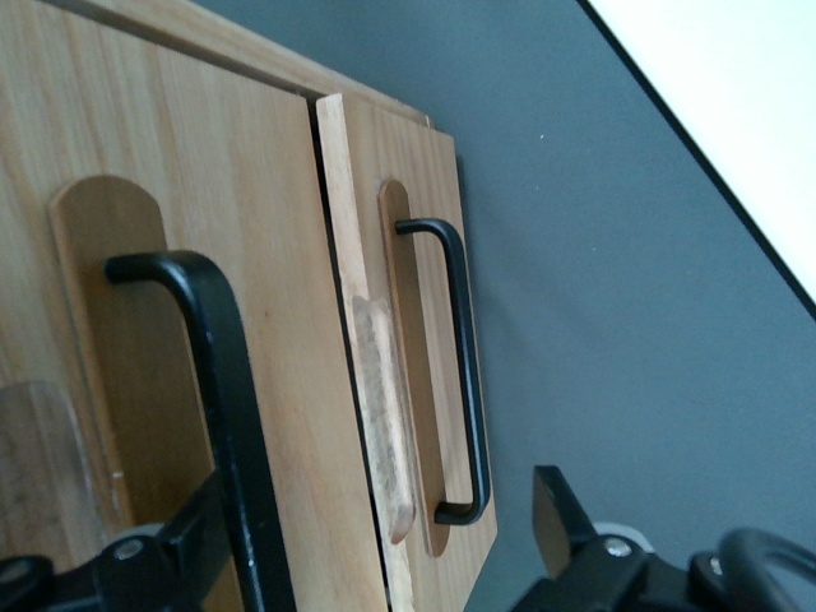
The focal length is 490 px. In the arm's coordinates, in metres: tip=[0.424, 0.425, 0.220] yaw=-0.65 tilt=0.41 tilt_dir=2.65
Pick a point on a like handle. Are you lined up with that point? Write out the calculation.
Like handle: pixel (462, 370)
Spot straight below the gripper: (529, 318)
Offset right in the image ≈ -0.009 m
Offset up in the image ≈ -0.001 m
Image right, in the arm's axes = (cos(yaw), sin(yaw)) = (cos(-0.65), sin(-0.65)) = (0.796, -0.605)
Image up, in the arm's axes = (-sin(yaw), cos(yaw)) = (0.605, 0.796)
Move = offset right · image right + offset up · image up = -0.009 · (0.796, -0.605) + (-0.001) · (0.605, 0.796) = (-0.008, 0.005) m
Goal = tip + move = (0.424, 0.425) + (-0.008, 0.005) = (0.416, 0.430) m
Distance to move = √((-0.008)² + 0.005²) = 0.009 m
Lined up (within 0.02 m)? 0.009 < 0.02, so yes
